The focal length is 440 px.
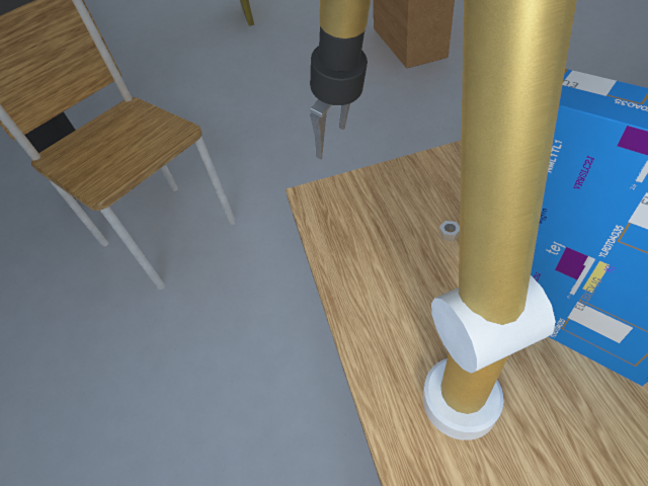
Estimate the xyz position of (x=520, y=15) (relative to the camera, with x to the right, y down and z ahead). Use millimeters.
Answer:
(80, -92, 176)

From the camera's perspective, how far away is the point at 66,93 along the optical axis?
1447 millimetres

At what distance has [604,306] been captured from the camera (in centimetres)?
42.3

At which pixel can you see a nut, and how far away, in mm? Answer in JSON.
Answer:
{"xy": [452, 227], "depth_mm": 622}

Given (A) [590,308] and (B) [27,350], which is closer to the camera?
(A) [590,308]

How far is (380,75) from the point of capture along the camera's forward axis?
7.814 ft

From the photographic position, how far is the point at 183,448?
1256 millimetres

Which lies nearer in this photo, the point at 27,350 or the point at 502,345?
the point at 502,345

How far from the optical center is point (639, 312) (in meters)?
0.40

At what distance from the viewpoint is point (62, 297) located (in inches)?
65.32

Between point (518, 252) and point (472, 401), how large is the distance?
0.20m

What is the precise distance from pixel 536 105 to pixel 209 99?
8.062ft

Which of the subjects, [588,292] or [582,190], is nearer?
[582,190]

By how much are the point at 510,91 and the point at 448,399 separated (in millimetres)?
327

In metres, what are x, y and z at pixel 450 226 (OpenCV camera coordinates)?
(0.180, -0.024, 0.623)

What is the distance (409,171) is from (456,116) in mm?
1524

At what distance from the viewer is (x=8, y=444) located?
1.32 metres

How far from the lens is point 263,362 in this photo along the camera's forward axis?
4.572 feet
